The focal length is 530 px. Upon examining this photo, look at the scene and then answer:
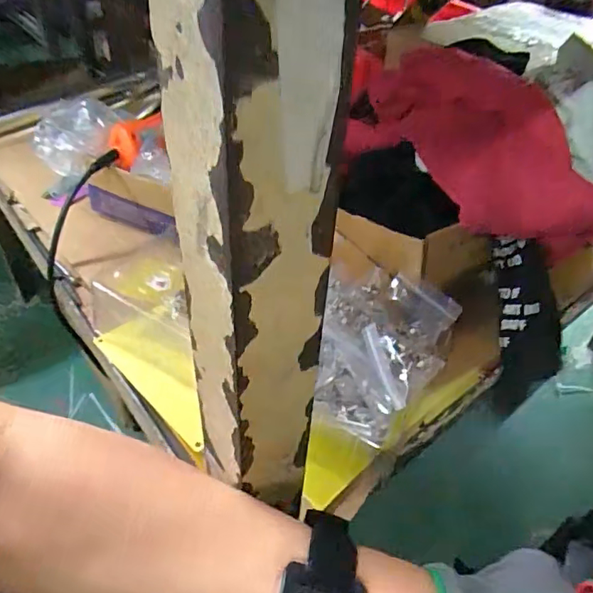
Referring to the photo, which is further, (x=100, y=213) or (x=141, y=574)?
(x=100, y=213)

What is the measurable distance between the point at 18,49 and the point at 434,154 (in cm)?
180.0

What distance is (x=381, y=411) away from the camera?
14.90 inches

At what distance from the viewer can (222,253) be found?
15.5 cm

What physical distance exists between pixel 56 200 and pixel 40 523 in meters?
0.460

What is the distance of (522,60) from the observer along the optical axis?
49.1 cm

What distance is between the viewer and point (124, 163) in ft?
1.727

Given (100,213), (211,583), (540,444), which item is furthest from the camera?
(540,444)

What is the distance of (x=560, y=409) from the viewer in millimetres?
881

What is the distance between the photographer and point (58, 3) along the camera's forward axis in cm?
129.0

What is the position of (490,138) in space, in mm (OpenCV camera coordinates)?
(166, -135, 440)

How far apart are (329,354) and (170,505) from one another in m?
0.186

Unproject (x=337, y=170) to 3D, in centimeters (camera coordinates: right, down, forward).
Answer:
(4.1, -12.7, 51.9)

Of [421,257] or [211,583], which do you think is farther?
[421,257]

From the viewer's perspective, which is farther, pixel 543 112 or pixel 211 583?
pixel 543 112

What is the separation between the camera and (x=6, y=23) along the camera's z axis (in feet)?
5.529

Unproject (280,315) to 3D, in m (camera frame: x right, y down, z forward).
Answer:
(-0.005, 0.006, 0.180)

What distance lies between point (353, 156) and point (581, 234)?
0.213 metres

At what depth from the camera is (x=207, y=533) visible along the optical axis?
8.82 inches

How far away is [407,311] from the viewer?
1.462 ft

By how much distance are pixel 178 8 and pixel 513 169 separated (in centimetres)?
38.0

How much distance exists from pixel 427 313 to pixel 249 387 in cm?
27.5

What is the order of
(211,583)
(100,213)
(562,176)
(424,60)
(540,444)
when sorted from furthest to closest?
1. (540,444)
2. (100,213)
3. (424,60)
4. (562,176)
5. (211,583)
